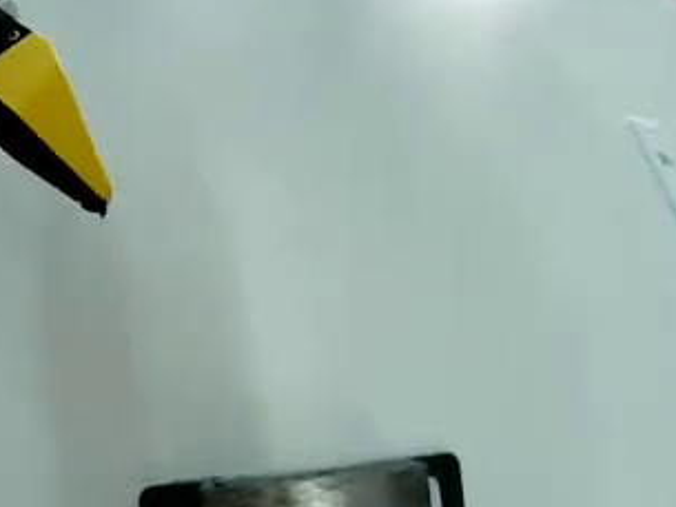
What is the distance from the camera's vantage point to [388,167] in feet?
0.851

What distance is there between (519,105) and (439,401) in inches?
8.74

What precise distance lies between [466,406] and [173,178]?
7.20 inches

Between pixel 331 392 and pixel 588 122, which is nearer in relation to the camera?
pixel 331 392

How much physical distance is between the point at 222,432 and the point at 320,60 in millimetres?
235

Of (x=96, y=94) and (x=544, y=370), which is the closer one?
(x=544, y=370)

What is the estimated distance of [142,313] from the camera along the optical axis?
0.199m

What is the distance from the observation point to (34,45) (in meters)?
0.090

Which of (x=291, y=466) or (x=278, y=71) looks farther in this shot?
(x=278, y=71)

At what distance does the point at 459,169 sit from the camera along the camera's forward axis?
269 mm

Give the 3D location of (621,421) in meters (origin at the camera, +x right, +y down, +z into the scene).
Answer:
(0.165, 0.079, 0.220)

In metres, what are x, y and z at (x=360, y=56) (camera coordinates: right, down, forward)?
(0.021, -0.134, 0.302)

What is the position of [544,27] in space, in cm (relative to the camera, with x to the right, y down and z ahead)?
(20.4, -22.1, 38.2)

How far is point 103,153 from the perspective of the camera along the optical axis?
0.236 metres

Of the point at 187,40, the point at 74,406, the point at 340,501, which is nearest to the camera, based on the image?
the point at 340,501

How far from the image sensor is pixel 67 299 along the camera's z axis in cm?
19.5

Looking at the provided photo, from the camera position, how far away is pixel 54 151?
0.095 meters

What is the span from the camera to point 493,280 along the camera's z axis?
239 millimetres

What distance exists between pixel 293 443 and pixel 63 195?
17.5 cm

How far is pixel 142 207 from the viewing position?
224 millimetres

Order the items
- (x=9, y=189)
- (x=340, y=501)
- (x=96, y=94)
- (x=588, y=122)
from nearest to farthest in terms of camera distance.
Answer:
(x=340, y=501) → (x=9, y=189) → (x=96, y=94) → (x=588, y=122)

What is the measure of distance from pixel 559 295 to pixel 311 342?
0.471 feet
